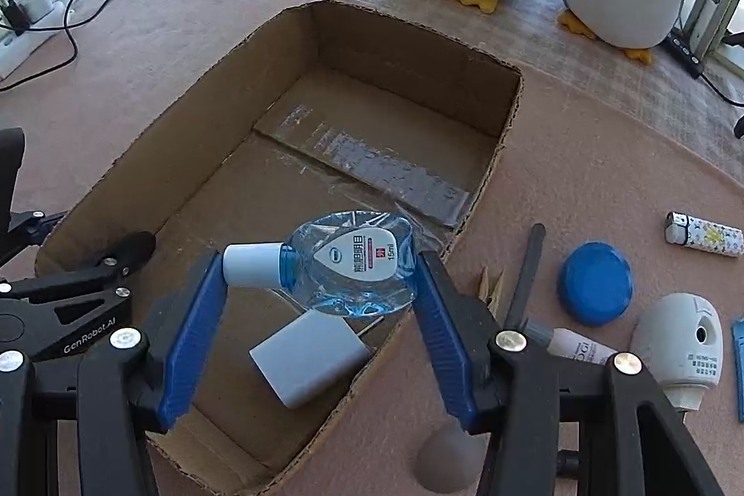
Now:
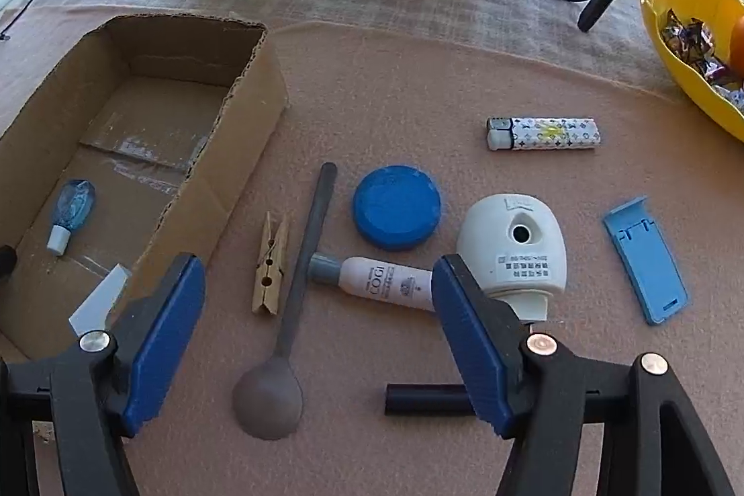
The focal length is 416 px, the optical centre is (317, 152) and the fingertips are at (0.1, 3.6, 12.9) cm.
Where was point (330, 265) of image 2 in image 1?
[536, 331]
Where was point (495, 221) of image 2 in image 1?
[687, 320]
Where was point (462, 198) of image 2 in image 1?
[643, 284]
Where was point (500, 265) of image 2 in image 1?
[689, 361]
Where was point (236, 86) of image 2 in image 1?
[505, 136]
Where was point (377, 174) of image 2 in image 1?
[586, 247]
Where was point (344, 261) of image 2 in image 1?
[554, 330]
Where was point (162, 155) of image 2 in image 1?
[366, 173]
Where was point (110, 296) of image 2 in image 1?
[316, 336]
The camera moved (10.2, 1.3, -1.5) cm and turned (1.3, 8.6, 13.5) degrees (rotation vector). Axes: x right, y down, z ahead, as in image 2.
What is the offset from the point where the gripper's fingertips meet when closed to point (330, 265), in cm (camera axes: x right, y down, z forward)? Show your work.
Same point in image 1: (536, 331)
Lens distortion: too large to triangulate
Estimated depth ≈ 20.7 cm
Right of the camera ≈ 0.7 cm
Down from the camera ≈ 5.8 cm
Offset = (right, down, depth) - fingertips = (0.7, 5.8, 20.7) - (0.1, 3.6, 12.9) = (0.6, 2.2, 7.8) cm
Would closing now pinch that exact spot? no
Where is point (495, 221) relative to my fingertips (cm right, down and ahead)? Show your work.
Same point in image 1: (687, 320)
Lens distortion: too large to triangulate
Estimated depth ≈ 17.5 cm
Right of the camera ≈ 8.1 cm
Down from the camera ≈ 3.2 cm
Offset = (right, down, depth) - fingertips = (8.1, 3.2, 17.5) - (0.1, 3.6, 12.9) = (8.0, -0.4, 4.6) cm
Would closing now pinch that exact spot? no
